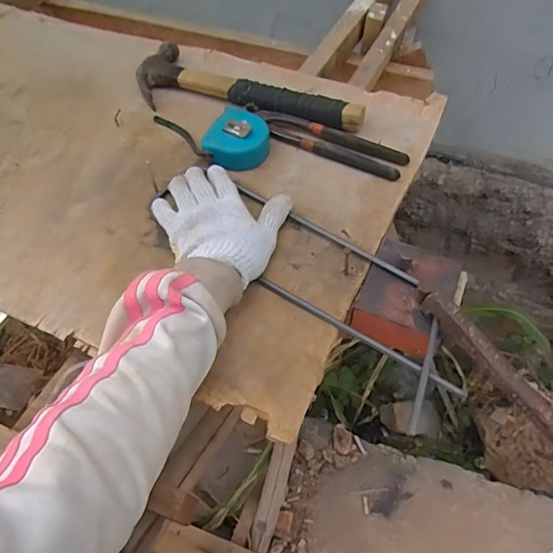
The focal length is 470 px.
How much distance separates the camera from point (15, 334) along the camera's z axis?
5.094 ft

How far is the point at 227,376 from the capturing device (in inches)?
17.71

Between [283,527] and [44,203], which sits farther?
[283,527]

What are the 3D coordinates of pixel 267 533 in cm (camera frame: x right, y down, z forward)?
(-2.3, 64.2, 116.9)

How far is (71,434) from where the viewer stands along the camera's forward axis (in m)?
0.29

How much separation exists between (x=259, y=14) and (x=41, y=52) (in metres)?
0.73

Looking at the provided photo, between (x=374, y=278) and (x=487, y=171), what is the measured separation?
1059mm

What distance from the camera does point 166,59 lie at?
0.71m

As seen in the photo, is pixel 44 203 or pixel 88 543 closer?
pixel 88 543

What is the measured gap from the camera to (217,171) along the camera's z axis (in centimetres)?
56.2

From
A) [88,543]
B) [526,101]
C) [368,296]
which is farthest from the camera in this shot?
[526,101]

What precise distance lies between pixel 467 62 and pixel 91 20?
945mm

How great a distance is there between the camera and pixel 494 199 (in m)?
1.37

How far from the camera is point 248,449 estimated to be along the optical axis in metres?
1.34

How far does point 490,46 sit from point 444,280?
90.5 cm

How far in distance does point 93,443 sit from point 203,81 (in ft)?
1.72

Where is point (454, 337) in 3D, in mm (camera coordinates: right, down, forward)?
(165, 56, 433)

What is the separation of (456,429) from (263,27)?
152.1 cm

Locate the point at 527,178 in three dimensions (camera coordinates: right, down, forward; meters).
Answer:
(0.719, -0.280, 1.338)

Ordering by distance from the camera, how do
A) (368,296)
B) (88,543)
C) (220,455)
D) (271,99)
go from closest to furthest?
1. (88,543)
2. (368,296)
3. (271,99)
4. (220,455)

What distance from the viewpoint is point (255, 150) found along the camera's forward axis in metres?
0.58

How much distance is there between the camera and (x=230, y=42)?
1.10 meters

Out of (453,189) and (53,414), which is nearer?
(53,414)
